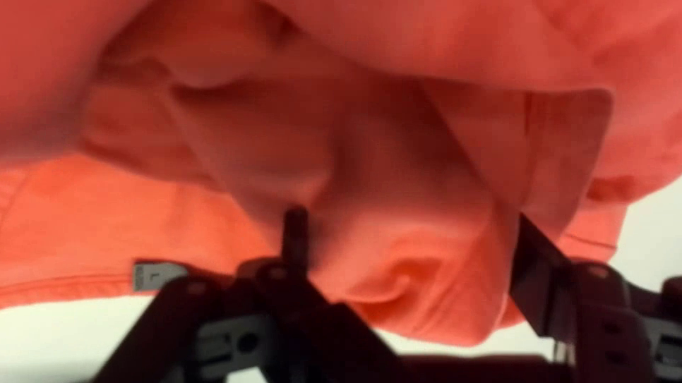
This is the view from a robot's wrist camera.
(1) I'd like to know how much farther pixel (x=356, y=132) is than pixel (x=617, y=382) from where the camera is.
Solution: 5.7 cm
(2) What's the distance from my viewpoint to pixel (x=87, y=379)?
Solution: 23.3 cm
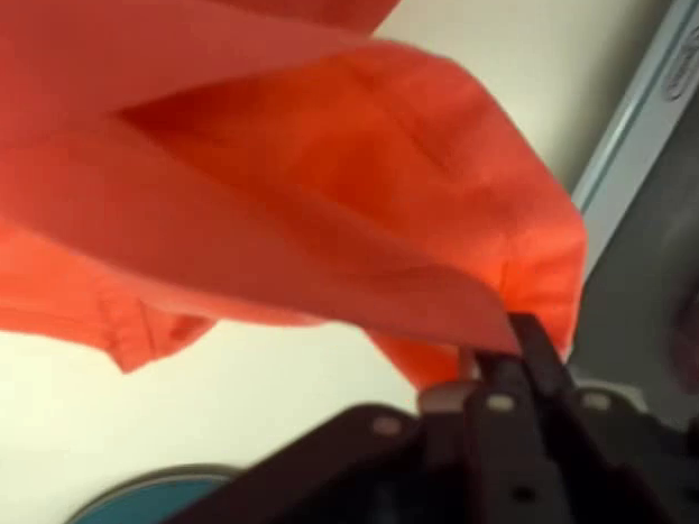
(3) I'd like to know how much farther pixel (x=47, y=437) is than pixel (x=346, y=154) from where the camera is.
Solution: 15.7 cm
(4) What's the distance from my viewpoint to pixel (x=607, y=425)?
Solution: 12.1 cm
